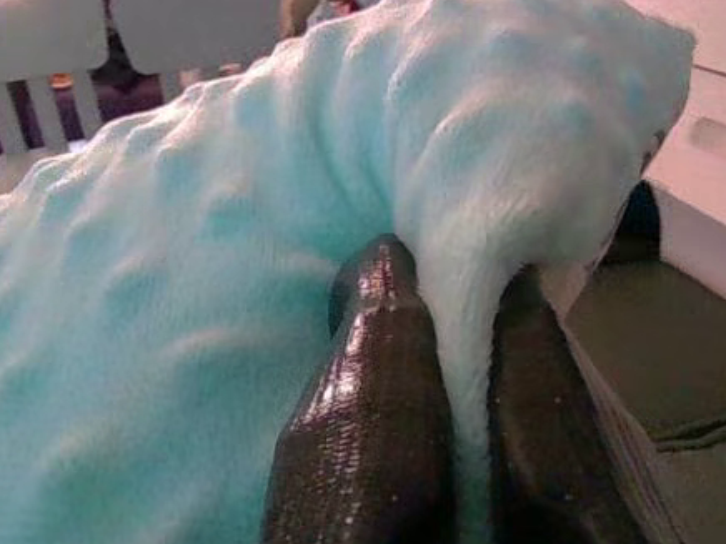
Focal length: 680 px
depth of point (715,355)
19.5 inches
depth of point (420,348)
2.6 inches
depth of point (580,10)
4.9 inches
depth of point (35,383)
3.9 inches
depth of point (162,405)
3.5 inches
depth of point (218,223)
4.3 inches
